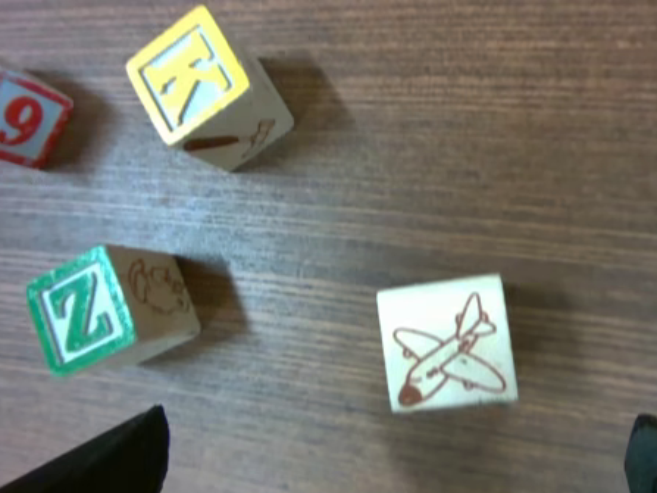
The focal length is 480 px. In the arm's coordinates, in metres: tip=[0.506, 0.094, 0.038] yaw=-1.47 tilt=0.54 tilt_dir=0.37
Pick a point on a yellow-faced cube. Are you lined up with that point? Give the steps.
Yellow-faced cube: at (215, 105)
Going straight down, the gripper lands at: (409, 418)
Gap right in the picture ≈ -0.052 m
Gap up in the picture ≈ 0.080 m
Picture right, in the arm's axes = (cos(yaw), sin(yaw)) = (cos(-1.47), sin(-1.47)) = (0.101, -0.995)
Picture up, in the arm's axes = (-sin(yaw), cos(yaw)) = (0.995, 0.101)
Move = gap right × picture right + gap up × picture up = -0.052 × (0.101, -0.995) + 0.080 × (0.995, 0.101) = (0.074, 0.060) m
Goal = tip + move = (0.506, 0.094) + (0.074, 0.060) = (0.580, 0.154) m
Distance to move = √(0.074² + 0.060²) = 0.095 m
Lined up (within 0.02 m)? 0.095 ≥ 0.02, so no
